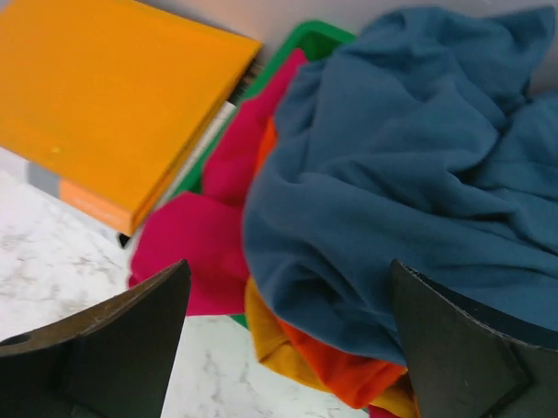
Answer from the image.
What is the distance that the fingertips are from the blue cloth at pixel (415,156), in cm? 7.5 centimeters
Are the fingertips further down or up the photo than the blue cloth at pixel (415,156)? down
